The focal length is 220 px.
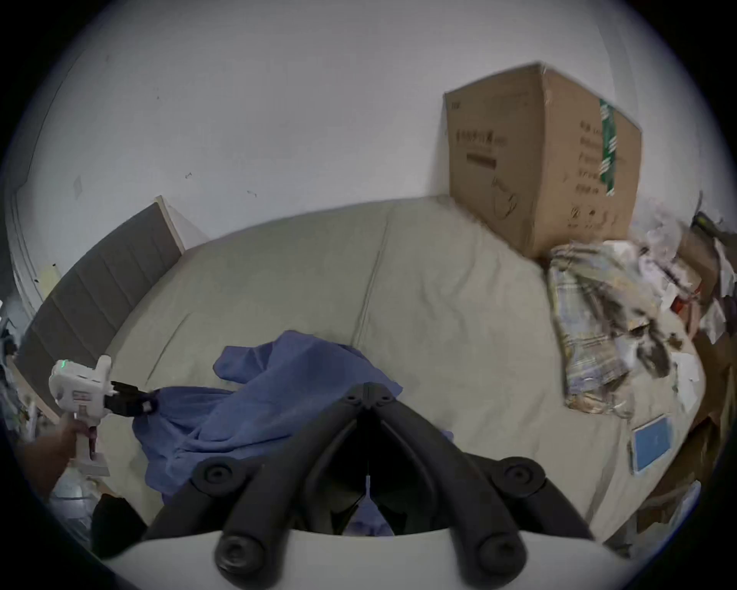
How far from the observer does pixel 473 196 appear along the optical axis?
68.0 cm

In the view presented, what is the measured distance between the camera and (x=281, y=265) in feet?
1.88

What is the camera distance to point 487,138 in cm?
48.1

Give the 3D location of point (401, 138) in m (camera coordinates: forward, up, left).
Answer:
(0.767, 0.668, -0.140)

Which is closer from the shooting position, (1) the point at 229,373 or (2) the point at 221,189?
(1) the point at 229,373

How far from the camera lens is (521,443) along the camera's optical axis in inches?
7.00

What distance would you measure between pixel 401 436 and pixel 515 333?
1.075 feet

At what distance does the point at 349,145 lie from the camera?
781mm

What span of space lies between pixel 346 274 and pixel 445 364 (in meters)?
0.30

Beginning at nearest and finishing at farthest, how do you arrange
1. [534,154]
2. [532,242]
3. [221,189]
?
[534,154] < [532,242] < [221,189]

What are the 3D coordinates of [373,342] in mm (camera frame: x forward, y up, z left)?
(336, -73, -8)

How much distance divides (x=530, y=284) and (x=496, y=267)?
0.292 ft

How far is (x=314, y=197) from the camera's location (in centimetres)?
91.6

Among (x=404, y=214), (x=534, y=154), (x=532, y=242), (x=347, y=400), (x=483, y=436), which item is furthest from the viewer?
(x=404, y=214)

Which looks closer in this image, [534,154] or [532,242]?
[534,154]

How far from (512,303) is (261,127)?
1091 mm

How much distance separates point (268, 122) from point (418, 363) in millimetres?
1041

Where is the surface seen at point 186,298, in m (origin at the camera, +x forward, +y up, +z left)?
(0.532, -0.010, 0.575)

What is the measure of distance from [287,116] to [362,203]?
523 millimetres

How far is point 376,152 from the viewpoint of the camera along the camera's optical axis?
0.81m

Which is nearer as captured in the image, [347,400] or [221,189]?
[347,400]

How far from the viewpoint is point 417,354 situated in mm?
306

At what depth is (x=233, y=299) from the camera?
48.3 centimetres
